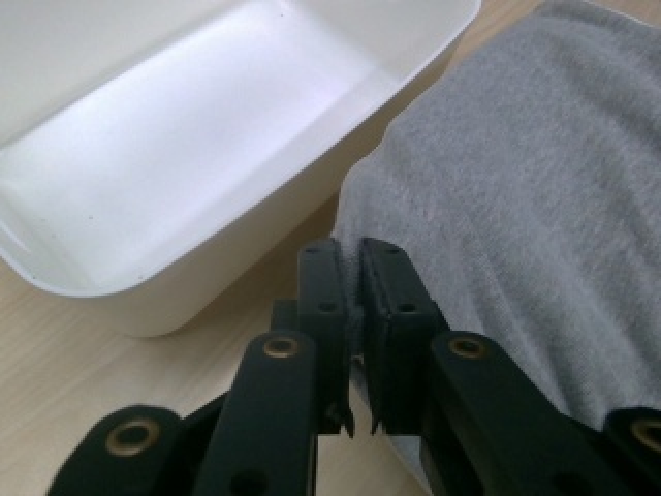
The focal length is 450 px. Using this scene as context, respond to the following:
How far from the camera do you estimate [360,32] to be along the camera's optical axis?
1.151 ft

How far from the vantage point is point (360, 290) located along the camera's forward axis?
0.353ft

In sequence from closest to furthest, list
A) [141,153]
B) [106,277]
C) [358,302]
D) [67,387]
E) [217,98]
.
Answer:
1. [358,302]
2. [67,387]
3. [106,277]
4. [141,153]
5. [217,98]

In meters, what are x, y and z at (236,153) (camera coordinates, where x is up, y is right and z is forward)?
(0.064, -0.064, 0.302)

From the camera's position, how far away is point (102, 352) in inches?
9.27

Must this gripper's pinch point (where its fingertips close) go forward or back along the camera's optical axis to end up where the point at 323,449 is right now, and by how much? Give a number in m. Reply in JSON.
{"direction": "forward", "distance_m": 0.117}

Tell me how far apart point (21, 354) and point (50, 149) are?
0.443 feet

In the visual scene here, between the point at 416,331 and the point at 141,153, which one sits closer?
the point at 416,331

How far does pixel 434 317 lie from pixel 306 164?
125mm

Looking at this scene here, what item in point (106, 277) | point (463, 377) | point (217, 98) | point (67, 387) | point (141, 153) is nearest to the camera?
point (463, 377)

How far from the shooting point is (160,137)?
0.299 meters

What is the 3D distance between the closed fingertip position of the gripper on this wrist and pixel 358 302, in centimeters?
1.3

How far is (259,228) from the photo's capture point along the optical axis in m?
0.211

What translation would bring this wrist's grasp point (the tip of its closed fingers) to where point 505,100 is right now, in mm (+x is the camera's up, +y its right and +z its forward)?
(74, 75, 91)

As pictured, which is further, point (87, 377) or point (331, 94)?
point (331, 94)

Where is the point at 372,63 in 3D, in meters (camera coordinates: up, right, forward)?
(0.145, 0.033, 0.353)

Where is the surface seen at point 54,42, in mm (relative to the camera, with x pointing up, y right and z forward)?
(128, -172, 269)

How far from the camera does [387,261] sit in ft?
0.320

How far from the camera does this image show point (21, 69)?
0.863 feet

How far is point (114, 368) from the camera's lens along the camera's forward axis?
233 millimetres

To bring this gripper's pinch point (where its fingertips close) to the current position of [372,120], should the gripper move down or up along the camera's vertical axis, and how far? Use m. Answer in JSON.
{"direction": "up", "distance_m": 0.069}

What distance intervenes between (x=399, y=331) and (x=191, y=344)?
0.192 metres

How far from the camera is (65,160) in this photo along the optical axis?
0.283 meters

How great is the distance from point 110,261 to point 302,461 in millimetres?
244

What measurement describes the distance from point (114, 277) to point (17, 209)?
7.9 cm

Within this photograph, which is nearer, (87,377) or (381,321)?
(381,321)

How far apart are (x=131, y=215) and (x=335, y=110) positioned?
6.33 inches
